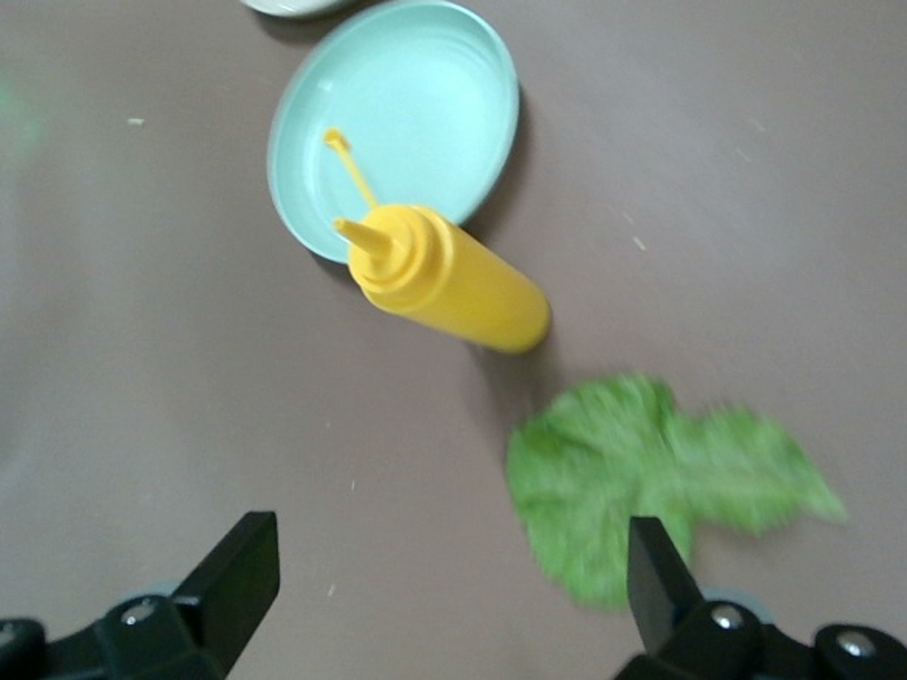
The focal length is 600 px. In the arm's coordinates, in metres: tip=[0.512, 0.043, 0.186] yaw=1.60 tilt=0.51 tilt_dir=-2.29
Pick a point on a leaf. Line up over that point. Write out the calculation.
Leaf: at (612, 455)
Spot straight below the gripper: (602, 487)
Gap right in the image ≈ 0.006 m
Gap up in the image ≈ 0.017 m
Image right, in the arm's axes = (cos(yaw), sin(yaw)) = (cos(1.60), sin(1.60)) = (-0.029, 1.000)
Image up, in the arm's axes = (-sin(yaw), cos(yaw)) = (-1.000, -0.029)
Move = gap right × image right + gap up × image up = 0.006 × (-0.029, 1.000) + 0.017 × (-1.000, -0.029) = (-0.017, 0.006) m
Goal = tip + move = (0.512, 0.043) + (-0.017, 0.006) = (0.495, 0.049) m
Distance to move = √((-0.017)² + 0.006²) = 0.018 m
Lined up to begin with (within 0.02 m)? 0.018 < 0.02, so yes
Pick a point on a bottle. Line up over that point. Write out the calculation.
Bottle: at (421, 269)
Spot straight below the gripper: (602, 487)
Gap right in the image ≈ -0.038 m
Gap up in the image ≈ 0.091 m
Image right, in the arm's axes = (cos(yaw), sin(yaw)) = (cos(1.60), sin(1.60)) = (-0.029, 1.000)
Image up, in the arm's axes = (-sin(yaw), cos(yaw)) = (-1.000, -0.029)
Move = gap right × image right + gap up × image up = -0.038 × (-0.029, 1.000) + 0.091 × (-1.000, -0.029) = (-0.090, -0.041) m
Goal = tip + move = (0.512, 0.043) + (-0.090, -0.041) = (0.422, 0.002) m
Distance to move = √((-0.090)² + (-0.041)²) = 0.099 m
Lined up to begin with (within 0.02 m)? 0.099 ≥ 0.02, so no
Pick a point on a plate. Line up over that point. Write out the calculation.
Plate: at (413, 78)
Spot straight below the gripper: (602, 487)
Gap right in the image ≈ -0.128 m
Gap up in the image ≈ 0.289 m
Image right, in the arm's axes = (cos(yaw), sin(yaw)) = (cos(1.60), sin(1.60)) = (-0.029, 1.000)
Image up, in the arm's axes = (-sin(yaw), cos(yaw)) = (-1.000, -0.029)
Move = gap right × image right + gap up × image up = -0.128 × (-0.029, 1.000) + 0.289 × (-1.000, -0.029) = (-0.285, -0.136) m
Goal = tip + move = (0.512, 0.043) + (-0.285, -0.136) = (0.227, -0.093) m
Distance to move = √((-0.285)² + (-0.136)²) = 0.316 m
Lined up to begin with (within 0.02 m)? 0.316 ≥ 0.02, so no
